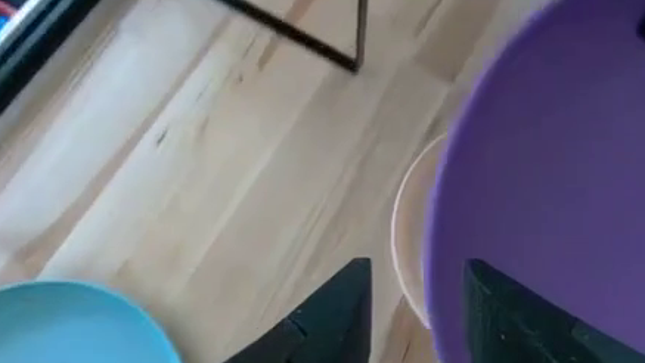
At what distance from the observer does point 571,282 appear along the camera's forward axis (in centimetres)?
17.3

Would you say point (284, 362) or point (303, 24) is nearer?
point (284, 362)

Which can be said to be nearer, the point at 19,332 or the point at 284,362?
the point at 284,362

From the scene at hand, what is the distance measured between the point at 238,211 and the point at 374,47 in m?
0.170

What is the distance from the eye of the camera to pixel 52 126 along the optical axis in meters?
0.376

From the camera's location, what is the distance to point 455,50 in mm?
389

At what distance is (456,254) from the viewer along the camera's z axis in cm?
14.9

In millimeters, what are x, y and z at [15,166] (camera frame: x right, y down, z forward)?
(-218, -11, 368)

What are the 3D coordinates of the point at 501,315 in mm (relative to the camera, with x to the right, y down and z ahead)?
(29, 22, 75)

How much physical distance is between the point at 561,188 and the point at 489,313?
114 millimetres

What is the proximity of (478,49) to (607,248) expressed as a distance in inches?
9.95

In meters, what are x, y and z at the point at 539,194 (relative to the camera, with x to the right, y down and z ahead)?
(0.081, 0.005, 0.170)

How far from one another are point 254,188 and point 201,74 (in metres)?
0.101

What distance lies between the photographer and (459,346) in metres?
0.142

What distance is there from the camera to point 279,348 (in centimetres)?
6.5

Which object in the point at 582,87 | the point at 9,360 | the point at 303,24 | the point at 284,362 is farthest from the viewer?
the point at 303,24

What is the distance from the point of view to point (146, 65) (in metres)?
0.389

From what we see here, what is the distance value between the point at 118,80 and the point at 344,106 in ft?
0.567

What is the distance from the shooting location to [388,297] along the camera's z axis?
1.098 feet

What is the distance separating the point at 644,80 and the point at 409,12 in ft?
0.820

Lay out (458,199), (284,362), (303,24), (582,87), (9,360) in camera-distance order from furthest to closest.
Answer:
(303,24) > (9,360) > (582,87) > (458,199) > (284,362)

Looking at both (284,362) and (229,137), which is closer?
(284,362)

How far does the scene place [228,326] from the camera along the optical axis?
1.092 ft
